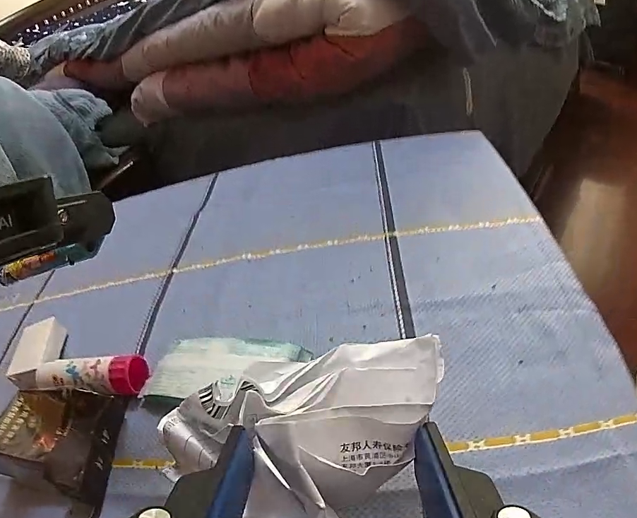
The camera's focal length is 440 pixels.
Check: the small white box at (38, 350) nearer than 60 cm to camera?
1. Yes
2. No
1.
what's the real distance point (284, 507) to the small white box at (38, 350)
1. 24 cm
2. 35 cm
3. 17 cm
1.
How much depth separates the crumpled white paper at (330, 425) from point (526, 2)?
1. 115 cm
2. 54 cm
2.
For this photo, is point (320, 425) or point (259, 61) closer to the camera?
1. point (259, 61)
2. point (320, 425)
2.
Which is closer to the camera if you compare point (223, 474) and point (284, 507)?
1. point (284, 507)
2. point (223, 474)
2.
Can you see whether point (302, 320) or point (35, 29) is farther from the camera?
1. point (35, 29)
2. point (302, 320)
1.
